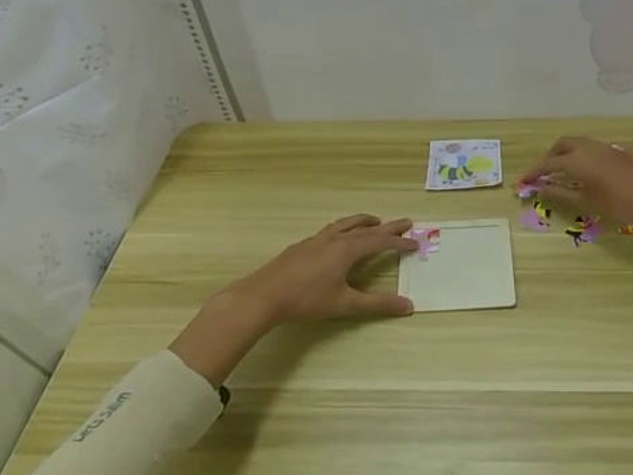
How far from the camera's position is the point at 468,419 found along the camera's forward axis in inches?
20.80

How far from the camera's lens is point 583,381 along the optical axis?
0.518 metres

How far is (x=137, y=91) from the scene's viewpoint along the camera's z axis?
0.687 meters

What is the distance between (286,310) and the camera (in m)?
0.540

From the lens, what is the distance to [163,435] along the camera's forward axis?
456mm

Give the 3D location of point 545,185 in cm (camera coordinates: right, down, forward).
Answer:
(23.1, -5.5, 61.5)

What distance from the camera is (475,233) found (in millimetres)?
633

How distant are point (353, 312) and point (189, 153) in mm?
329

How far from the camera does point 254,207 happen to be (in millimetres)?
711

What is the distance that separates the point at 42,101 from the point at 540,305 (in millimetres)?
479

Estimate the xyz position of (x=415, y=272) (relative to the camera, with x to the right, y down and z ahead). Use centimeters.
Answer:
(9.6, 3.8, 62.2)

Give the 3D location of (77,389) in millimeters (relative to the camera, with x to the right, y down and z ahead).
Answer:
(-199, 140, 646)

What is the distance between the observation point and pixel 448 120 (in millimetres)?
733

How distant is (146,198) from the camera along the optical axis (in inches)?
29.79

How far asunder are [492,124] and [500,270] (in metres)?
0.219

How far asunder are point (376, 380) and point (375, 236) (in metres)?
0.140

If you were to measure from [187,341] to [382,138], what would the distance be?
1.167 feet
